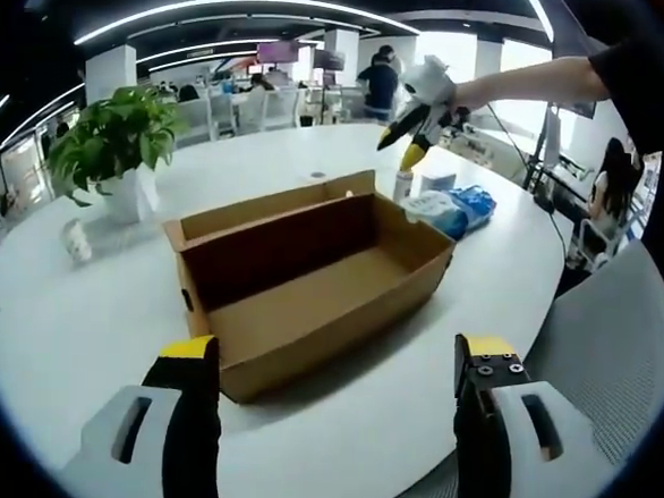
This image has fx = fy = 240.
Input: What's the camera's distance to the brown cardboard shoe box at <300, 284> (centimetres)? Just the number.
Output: 32.4
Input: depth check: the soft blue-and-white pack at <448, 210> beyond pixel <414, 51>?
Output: No
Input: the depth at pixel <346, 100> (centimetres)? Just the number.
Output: 265.2
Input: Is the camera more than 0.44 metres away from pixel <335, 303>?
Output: No
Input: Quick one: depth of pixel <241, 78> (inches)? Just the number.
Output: 178.2
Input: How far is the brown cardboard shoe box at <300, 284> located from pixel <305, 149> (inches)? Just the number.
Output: 24.1
